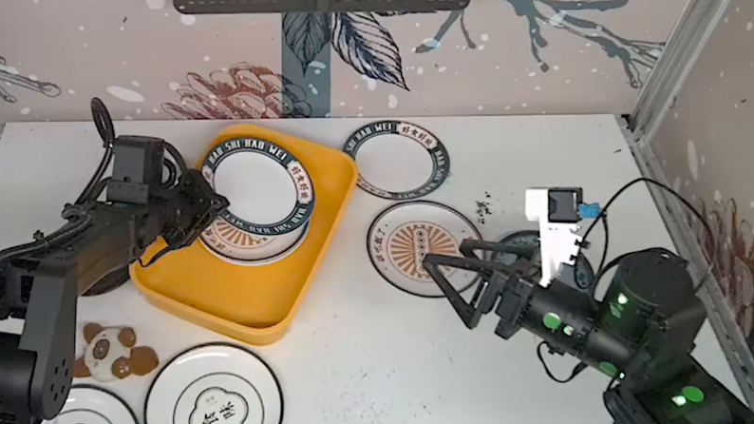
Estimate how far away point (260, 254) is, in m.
1.022
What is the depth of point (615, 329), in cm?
57.9
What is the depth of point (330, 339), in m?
0.962
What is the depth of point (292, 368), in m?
0.939
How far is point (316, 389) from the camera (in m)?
0.914
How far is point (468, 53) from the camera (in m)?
1.169
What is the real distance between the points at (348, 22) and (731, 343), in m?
0.751
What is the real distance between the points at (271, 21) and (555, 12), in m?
0.457
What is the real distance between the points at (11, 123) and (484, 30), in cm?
83.9
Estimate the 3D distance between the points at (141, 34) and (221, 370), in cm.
55.2
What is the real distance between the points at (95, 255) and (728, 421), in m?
0.557
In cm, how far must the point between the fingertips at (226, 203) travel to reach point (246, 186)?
9.9
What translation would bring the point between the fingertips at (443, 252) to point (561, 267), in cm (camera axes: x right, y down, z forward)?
9.5, 0.8, -6.5
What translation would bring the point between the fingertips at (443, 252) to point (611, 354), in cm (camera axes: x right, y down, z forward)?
12.1, 7.9, -10.7
